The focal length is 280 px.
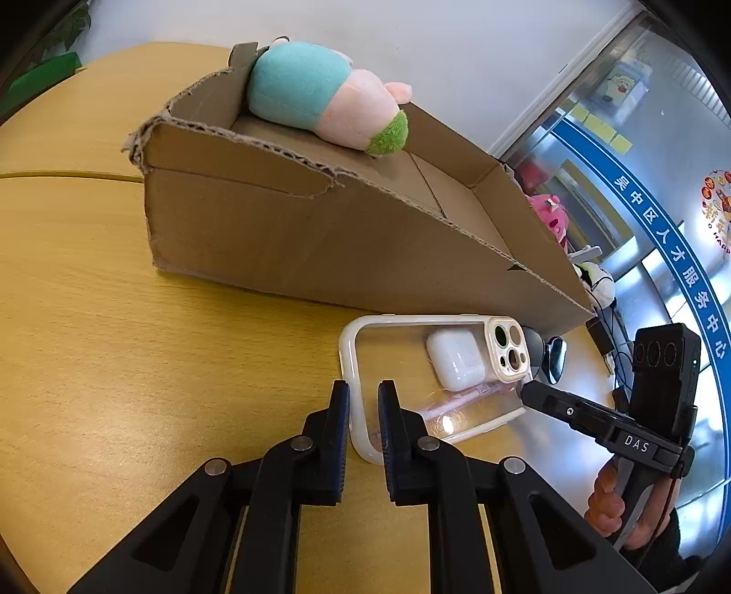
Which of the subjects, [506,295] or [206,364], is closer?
[206,364]

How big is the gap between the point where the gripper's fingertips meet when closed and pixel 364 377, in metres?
0.019

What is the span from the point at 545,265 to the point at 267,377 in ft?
1.373

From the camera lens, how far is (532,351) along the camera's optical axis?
222mm

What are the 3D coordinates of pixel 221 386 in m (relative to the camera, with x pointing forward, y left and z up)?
(0.108, 0.060, -0.031)

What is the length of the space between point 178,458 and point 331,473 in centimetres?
6.6

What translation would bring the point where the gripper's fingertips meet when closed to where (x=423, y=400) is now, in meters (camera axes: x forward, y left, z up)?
(0.029, -0.038, -0.017)

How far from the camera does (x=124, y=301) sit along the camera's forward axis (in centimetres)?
9.8

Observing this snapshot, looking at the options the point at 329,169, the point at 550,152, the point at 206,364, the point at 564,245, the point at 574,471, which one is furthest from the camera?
the point at 550,152

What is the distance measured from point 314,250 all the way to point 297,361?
55mm

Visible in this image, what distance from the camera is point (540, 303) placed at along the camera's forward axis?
180mm

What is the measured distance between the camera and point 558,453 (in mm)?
210

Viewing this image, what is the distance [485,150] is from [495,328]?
43.90 inches

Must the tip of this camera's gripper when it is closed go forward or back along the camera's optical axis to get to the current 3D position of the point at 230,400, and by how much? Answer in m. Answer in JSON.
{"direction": "back", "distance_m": 0.024}

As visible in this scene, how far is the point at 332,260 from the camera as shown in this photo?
0.387 ft

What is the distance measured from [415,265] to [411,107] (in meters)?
0.367

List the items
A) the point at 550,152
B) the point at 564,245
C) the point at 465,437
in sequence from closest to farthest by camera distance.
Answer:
the point at 465,437 → the point at 564,245 → the point at 550,152

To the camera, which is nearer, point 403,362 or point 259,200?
point 259,200

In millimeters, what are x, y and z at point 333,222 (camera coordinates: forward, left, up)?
(95, 10, 33)

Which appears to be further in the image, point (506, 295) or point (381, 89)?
point (381, 89)

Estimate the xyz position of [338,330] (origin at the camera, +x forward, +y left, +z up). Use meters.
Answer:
(0.156, 0.013, -0.008)

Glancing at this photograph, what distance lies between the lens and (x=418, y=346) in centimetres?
18.2

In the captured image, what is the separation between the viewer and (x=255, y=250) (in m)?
0.107

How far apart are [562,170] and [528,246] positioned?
79.0 cm

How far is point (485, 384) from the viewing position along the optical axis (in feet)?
0.584

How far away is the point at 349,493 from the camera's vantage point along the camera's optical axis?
109mm

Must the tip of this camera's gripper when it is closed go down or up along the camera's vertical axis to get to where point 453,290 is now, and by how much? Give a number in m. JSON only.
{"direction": "up", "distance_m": 0.049}
